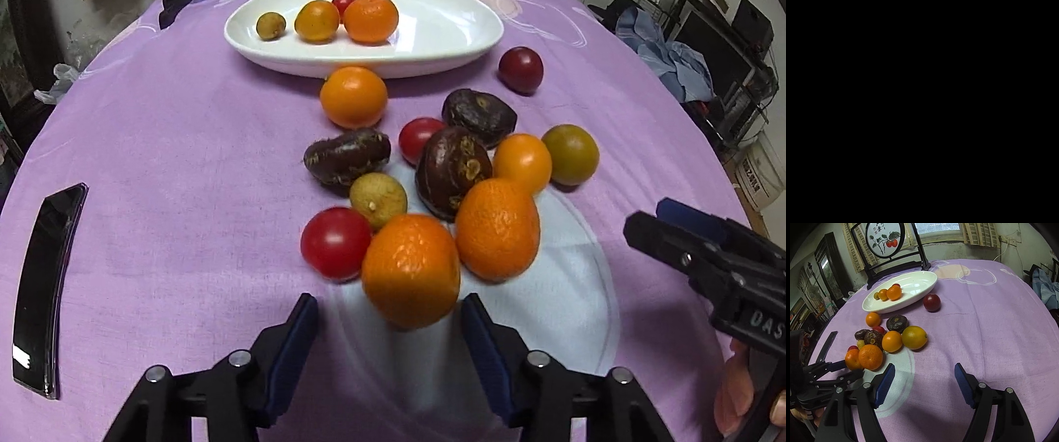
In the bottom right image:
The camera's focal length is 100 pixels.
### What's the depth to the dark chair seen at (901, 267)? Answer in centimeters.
43.8 centimeters.

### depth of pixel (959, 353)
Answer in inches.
5.8 inches.

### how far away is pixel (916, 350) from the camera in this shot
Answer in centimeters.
17.1 centimeters.

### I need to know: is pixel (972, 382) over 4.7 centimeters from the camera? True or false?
True.

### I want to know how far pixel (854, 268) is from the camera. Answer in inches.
33.5 inches.

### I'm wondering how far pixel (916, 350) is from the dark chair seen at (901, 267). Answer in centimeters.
48.3 centimeters.

